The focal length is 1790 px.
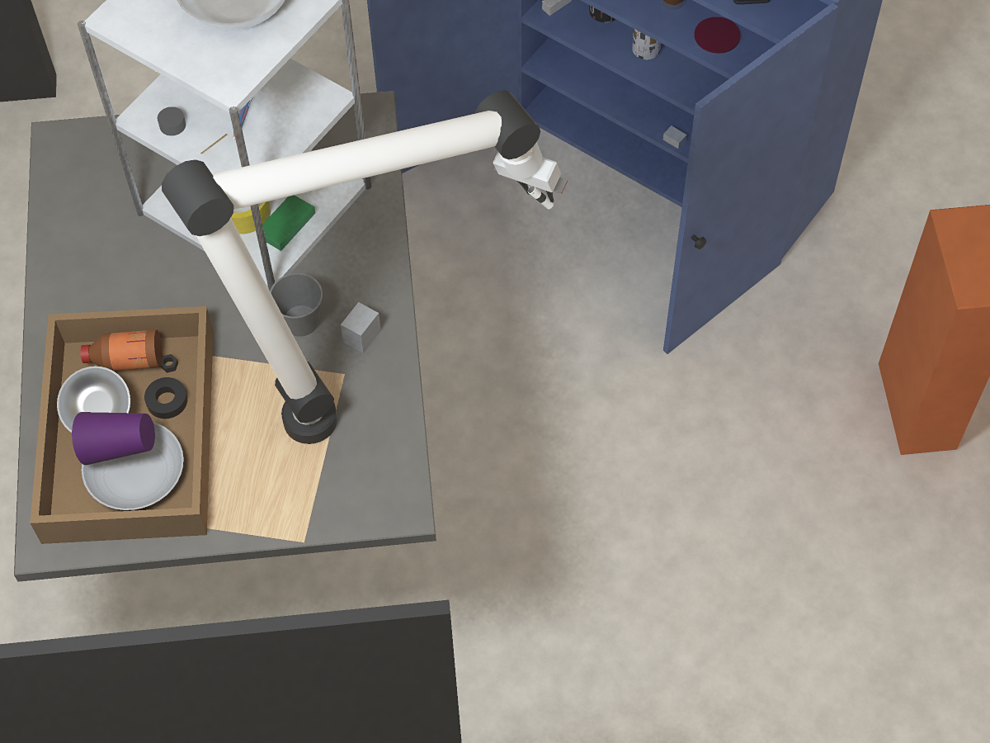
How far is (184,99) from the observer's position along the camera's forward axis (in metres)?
2.937

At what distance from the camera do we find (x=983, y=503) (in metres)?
3.805

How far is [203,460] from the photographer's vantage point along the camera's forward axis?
9.249 ft

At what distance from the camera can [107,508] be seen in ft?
9.308

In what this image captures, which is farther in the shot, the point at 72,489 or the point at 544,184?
the point at 72,489

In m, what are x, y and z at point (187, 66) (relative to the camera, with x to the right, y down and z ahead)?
(-0.458, -0.454, 2.664)

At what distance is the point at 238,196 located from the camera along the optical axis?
230.9 centimetres

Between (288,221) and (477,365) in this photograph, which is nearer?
(288,221)

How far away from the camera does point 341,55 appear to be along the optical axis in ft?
14.613

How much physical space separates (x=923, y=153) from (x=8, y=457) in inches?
87.98

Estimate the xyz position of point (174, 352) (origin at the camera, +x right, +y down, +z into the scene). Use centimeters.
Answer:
(-53.5, -3.2, 298.3)

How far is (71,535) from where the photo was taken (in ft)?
9.154

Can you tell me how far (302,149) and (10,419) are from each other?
4.529ft

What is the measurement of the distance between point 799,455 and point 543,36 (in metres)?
1.159

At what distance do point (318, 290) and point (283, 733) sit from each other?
737 mm

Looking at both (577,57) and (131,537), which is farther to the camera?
(577,57)

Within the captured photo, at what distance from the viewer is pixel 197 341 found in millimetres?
2994
